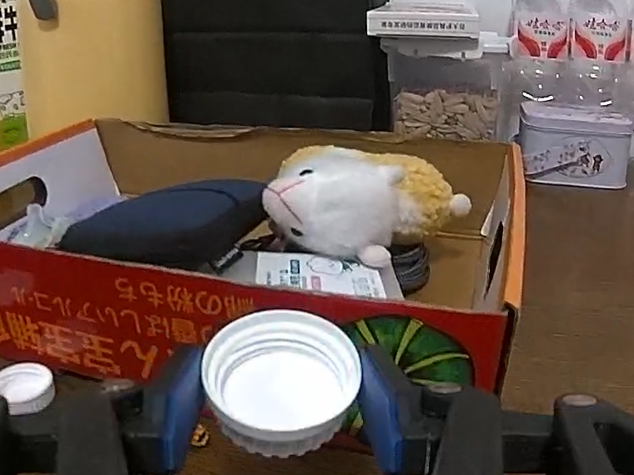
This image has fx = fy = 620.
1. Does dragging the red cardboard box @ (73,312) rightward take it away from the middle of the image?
No.
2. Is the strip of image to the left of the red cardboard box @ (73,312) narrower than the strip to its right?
Yes.
